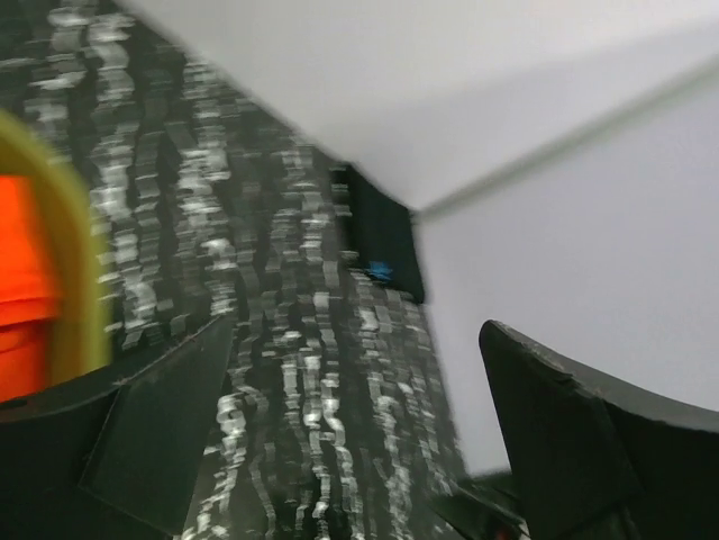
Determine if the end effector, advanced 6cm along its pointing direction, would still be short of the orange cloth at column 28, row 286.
no
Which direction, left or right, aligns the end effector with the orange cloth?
left
